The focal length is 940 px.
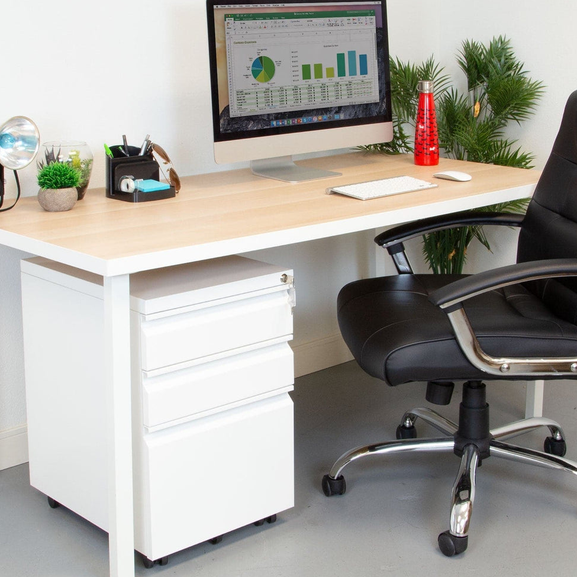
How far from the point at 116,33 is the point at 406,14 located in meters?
1.25

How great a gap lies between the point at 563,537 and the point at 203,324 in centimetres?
100

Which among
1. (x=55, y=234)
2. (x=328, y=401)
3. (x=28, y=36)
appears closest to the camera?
(x=55, y=234)

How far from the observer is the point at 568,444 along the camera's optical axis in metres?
2.70

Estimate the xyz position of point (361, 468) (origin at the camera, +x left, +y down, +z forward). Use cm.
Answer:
(-20, 50, 258)

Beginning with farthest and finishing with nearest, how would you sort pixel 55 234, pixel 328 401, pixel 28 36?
1. pixel 328 401
2. pixel 28 36
3. pixel 55 234

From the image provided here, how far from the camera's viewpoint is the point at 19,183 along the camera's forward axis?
8.06 ft

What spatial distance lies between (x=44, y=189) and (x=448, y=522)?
1264mm

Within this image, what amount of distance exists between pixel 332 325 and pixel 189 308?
1475 mm

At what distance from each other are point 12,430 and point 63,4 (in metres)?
1.17

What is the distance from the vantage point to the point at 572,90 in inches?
126

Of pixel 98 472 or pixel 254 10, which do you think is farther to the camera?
pixel 254 10

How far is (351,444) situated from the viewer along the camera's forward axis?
2723 mm

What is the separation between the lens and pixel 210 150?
9.53 feet

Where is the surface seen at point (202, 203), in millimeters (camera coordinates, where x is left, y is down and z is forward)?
(215, -212, 2365)

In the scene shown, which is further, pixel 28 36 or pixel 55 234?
pixel 28 36

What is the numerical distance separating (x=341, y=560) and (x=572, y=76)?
1889mm

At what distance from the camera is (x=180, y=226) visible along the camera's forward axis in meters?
2.08

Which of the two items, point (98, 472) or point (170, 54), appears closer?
point (98, 472)

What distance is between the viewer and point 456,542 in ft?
6.92

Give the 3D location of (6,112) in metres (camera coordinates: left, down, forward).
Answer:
(0.73, -0.45, 2.45)

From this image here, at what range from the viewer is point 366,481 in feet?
8.19

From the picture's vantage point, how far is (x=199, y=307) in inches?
78.5
